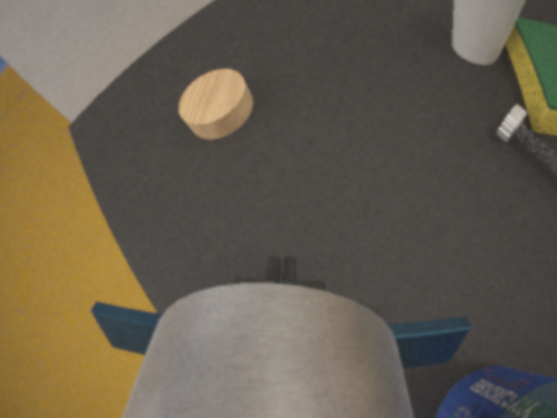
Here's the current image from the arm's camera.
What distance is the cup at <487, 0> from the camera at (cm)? The cup at <487, 0> appears at a camera distance of 15.1 centimetres.
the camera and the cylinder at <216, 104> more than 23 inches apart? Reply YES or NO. NO.
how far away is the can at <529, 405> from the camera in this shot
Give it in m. In this image, the depth of the can at <529, 405> is roughly 0.069 metres.
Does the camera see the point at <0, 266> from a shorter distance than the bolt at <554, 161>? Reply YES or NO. NO.
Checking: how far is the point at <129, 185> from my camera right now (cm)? Looking through the camera, the point at <129, 185> is about 26.3 centimetres away.
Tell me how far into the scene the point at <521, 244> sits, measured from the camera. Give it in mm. Looking through the camera, the point at <521, 244> is about 160 millimetres away.
